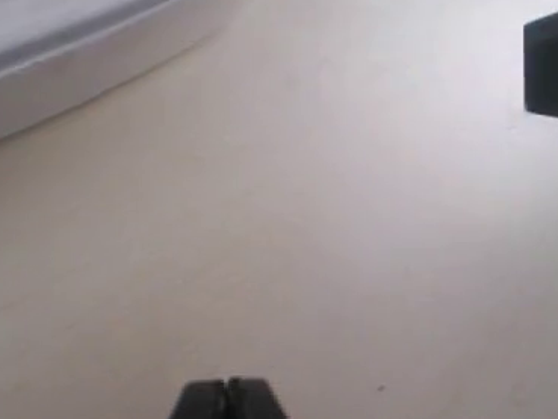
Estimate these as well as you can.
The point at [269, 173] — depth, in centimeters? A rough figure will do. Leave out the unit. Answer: 27
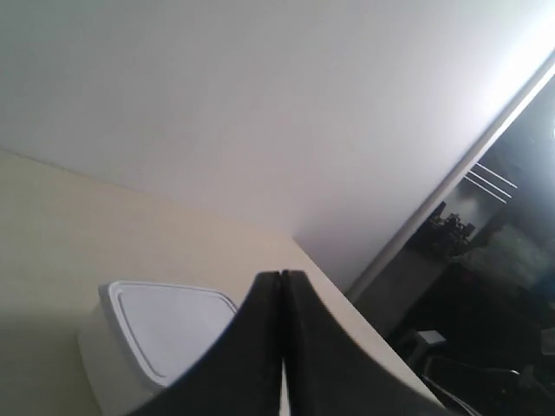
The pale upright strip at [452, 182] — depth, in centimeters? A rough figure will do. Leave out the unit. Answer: 148
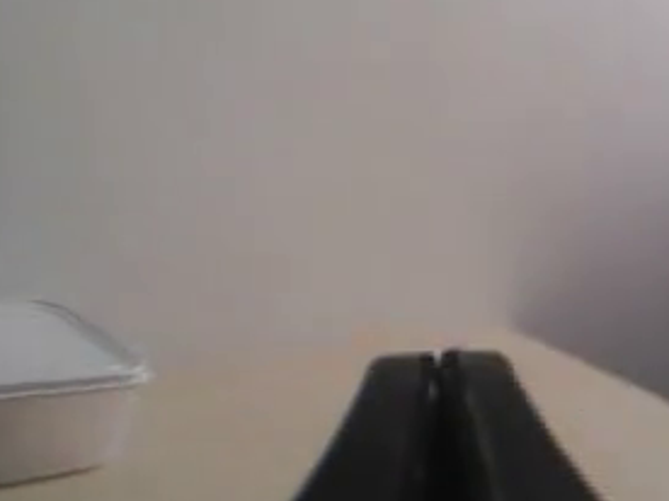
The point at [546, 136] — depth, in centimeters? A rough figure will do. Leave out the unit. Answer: 114
